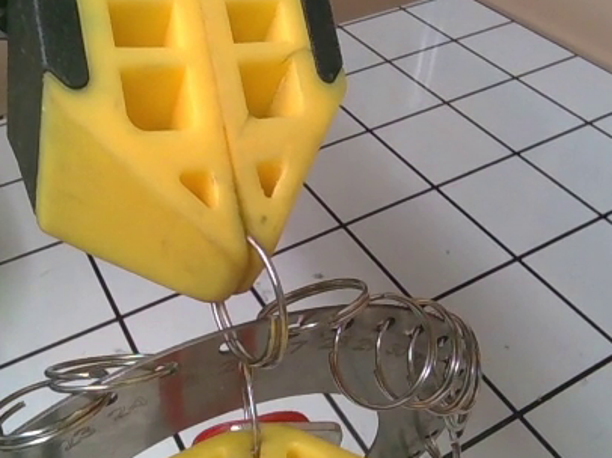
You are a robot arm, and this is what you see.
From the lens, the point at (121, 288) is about 17.7 in away.
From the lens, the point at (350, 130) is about 24.1 in away.
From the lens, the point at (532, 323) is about 17.7 in away.
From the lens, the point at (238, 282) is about 3.7 in away.
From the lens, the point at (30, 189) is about 3.9 in away.
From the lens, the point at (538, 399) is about 16.0 in away.
